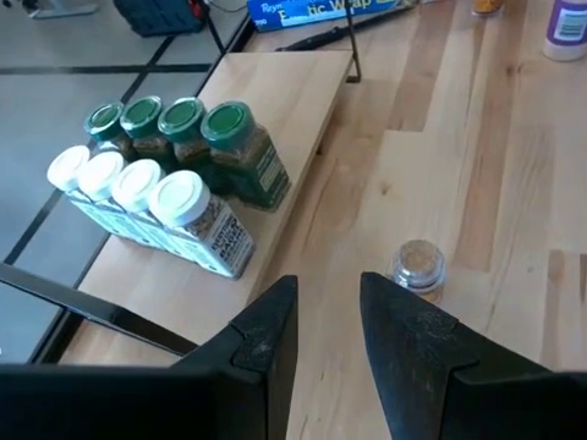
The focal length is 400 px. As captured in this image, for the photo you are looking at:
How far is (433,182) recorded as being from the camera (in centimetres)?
41.4

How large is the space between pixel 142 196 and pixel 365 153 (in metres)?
0.26

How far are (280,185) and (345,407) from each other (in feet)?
0.68

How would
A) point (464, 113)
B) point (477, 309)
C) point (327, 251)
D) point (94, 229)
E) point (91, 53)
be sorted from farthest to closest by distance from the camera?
point (91, 53) → point (94, 229) → point (464, 113) → point (327, 251) → point (477, 309)

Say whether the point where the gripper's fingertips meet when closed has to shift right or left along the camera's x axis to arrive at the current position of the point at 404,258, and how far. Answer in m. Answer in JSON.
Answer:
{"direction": "right", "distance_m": 0.079}

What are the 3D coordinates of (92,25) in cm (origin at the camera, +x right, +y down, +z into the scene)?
(-149.4, -144.8, 290.3)

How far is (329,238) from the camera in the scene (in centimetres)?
41.4

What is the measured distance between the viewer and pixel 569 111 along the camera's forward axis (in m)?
0.41

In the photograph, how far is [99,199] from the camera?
13.19 inches

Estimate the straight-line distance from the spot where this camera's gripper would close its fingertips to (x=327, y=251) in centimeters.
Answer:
30.0

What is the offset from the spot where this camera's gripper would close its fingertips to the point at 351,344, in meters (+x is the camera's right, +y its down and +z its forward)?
(0.043, 0.090, 0.241)

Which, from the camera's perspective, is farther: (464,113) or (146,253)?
(464,113)

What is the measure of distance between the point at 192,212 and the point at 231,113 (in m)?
0.09

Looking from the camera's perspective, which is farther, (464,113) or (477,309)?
(464,113)

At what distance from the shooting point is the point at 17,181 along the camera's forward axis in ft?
6.85

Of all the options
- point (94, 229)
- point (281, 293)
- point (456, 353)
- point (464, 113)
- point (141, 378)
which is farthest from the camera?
point (94, 229)

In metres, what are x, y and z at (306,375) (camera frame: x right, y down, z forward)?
(0.011, 0.137, 0.347)

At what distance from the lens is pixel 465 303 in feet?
1.12

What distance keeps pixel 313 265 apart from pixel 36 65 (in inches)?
128.97

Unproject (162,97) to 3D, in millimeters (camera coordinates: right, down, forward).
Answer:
(-704, -657, 2106)

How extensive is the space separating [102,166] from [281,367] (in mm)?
320

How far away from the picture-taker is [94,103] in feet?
7.49

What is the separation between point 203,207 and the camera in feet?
0.96

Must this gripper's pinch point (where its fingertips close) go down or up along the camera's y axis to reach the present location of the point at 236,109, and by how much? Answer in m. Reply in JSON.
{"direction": "up", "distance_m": 0.111}

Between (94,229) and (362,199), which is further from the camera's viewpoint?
(94,229)

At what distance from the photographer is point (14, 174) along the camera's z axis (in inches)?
84.08

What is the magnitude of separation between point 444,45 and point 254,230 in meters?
0.36
